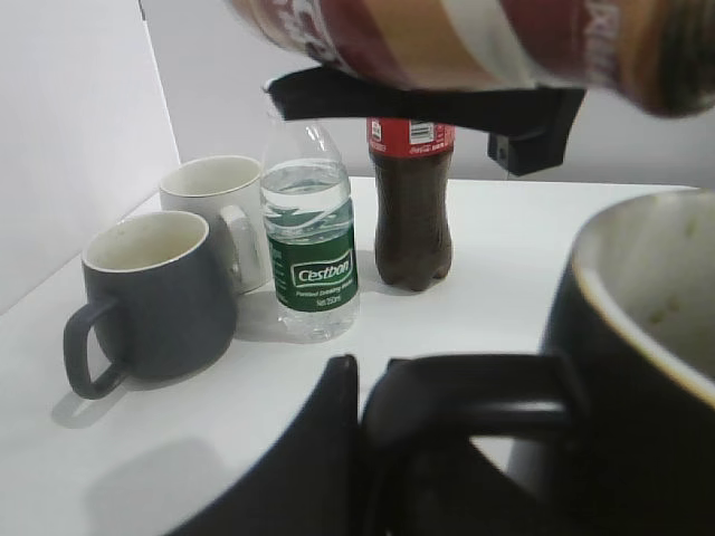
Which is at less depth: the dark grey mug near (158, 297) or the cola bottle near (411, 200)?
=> the dark grey mug
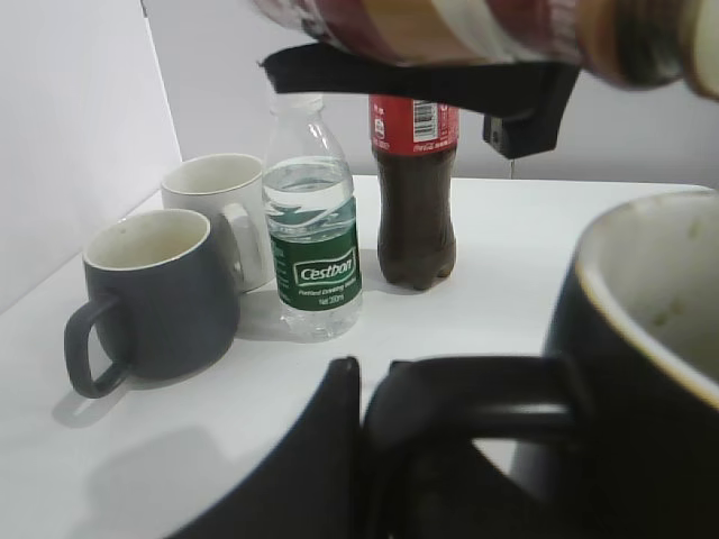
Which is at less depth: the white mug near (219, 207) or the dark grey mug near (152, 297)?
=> the dark grey mug
